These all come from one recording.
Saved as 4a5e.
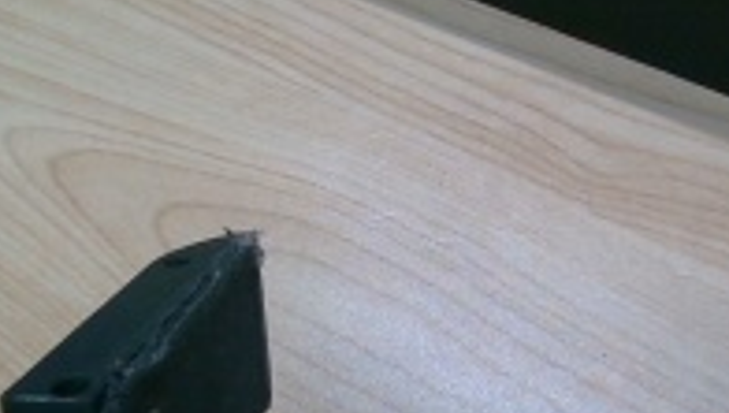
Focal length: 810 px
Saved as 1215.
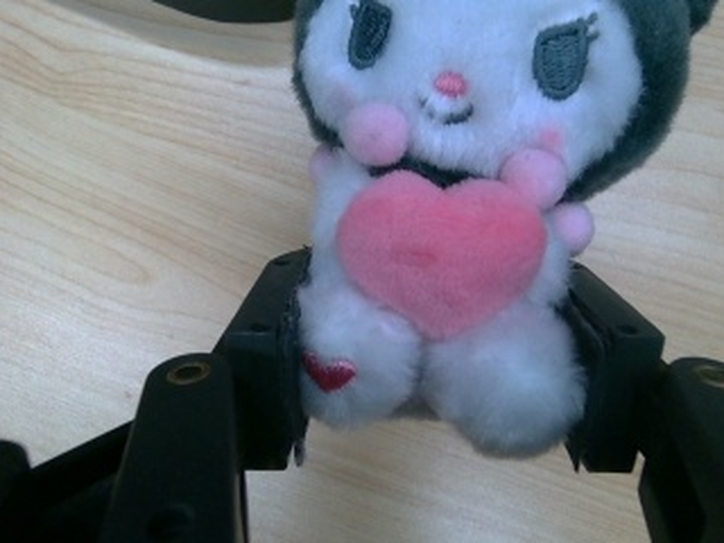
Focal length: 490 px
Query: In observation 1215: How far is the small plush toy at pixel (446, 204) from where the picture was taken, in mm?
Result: Around 62 millimeters.
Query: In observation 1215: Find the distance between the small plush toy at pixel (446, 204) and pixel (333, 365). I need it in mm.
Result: It's about 27 millimeters.
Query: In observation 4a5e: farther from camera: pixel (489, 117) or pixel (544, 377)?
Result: Pixel (489, 117) is more distant.
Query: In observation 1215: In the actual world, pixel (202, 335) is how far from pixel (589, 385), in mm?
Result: About 135 millimeters, straight-line.
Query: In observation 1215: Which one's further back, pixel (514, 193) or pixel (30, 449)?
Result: Pixel (30, 449) lies farther out.
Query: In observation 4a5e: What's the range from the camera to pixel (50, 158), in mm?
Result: Maybe 181 millimeters.
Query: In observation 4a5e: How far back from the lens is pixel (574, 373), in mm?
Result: I'd estimate 131 millimeters.
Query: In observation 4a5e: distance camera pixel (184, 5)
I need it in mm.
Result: About 215 millimeters.
